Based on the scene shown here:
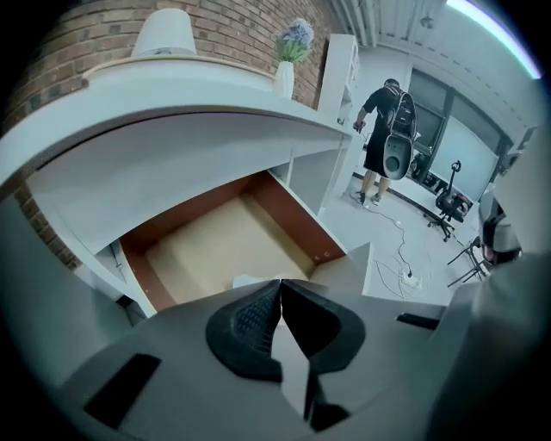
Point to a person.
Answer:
(382, 139)

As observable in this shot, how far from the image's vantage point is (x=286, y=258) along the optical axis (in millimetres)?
309

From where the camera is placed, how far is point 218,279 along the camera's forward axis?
8.76 inches

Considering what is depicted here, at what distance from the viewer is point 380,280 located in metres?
0.699

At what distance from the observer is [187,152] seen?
0.090 m

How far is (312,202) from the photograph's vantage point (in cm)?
85.4

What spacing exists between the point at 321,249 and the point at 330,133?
36.6 centimetres

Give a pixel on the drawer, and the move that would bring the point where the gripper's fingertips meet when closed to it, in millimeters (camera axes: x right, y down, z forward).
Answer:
(215, 241), offset (-136, -5, 147)

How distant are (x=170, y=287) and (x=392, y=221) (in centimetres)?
193.5

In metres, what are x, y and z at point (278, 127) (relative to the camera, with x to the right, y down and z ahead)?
(0.003, -0.132, 0.165)

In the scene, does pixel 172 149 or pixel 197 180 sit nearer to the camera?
pixel 172 149

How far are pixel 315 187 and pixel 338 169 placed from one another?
0.321m

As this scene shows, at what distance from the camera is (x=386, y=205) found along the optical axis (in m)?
1.580

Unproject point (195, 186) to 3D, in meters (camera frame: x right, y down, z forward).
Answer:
(-0.082, -0.033, 0.117)

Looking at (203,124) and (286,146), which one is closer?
(203,124)

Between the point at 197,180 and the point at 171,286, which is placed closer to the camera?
the point at 197,180

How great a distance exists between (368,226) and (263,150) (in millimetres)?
1371

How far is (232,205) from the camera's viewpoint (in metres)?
0.316

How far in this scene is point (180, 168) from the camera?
0.303 ft
